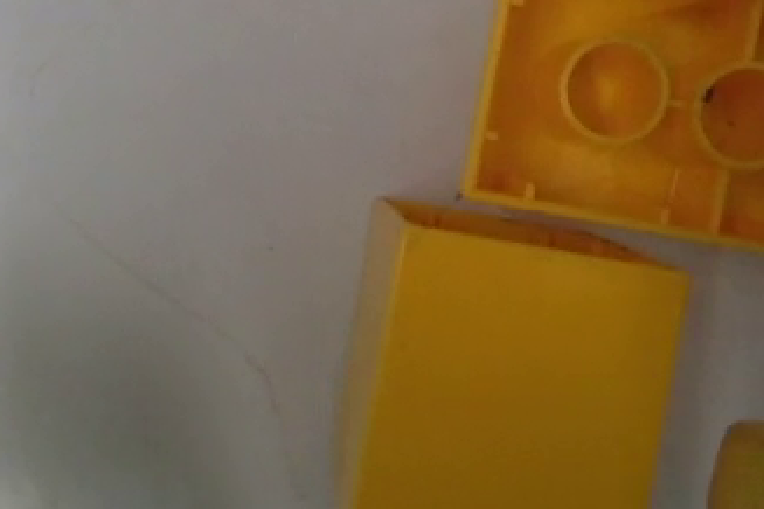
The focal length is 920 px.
Operator: Which direction, as seen by the camera, would carry the short brick at (517, 419) away from the long brick at (739, 113) rather than toward it: right or left?
Robot: left
Operator: If a tool sits on the right side of the long brick at (739, 113) in the camera's view and pushes it sideways, will the long brick at (739, 113) move away from the gripper?
Robot: no
